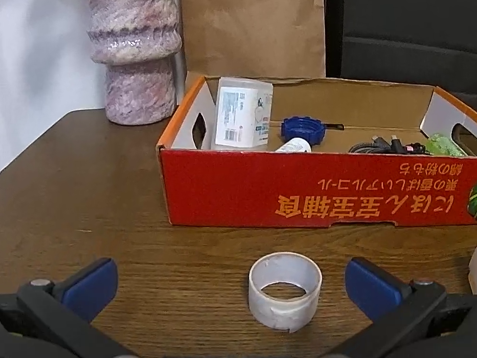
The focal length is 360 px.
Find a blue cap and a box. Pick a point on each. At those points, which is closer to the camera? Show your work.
Blue cap: pixel (307, 128), depth: about 42.7 cm
Box: pixel (328, 186), depth: about 26.2 cm
Depths: 26.2 < 42.7
Closer: box
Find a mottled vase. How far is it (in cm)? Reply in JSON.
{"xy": [134, 11], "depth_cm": 40.8}
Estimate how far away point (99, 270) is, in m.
0.120
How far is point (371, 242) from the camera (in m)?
0.267
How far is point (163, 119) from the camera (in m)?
0.514
